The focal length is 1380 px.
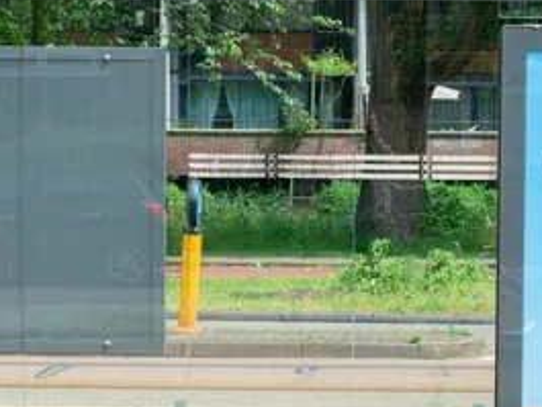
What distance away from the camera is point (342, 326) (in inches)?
241

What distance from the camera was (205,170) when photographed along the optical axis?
619 centimetres

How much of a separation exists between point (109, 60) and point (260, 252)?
107cm

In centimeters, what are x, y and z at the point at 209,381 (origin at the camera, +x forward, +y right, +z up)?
(621, -27, -80)

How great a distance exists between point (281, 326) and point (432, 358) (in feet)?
2.25

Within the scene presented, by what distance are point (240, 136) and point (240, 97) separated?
0.44 m

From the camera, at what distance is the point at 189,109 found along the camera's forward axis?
615 centimetres

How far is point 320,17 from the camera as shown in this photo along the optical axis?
6161mm

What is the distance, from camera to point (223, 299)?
619 cm

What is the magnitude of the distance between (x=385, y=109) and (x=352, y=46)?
31 centimetres

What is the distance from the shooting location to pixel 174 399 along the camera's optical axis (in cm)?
622

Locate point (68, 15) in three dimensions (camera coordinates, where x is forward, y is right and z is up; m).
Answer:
(6.47, -0.93, 0.87)

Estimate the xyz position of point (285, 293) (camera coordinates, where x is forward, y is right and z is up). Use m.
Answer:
(6.07, 0.06, -0.40)

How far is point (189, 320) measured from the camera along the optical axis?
20.2 feet

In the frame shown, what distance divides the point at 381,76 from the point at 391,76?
52 millimetres

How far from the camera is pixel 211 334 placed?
6202 millimetres

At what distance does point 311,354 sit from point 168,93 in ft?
4.30

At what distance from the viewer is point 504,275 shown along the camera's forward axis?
578 centimetres
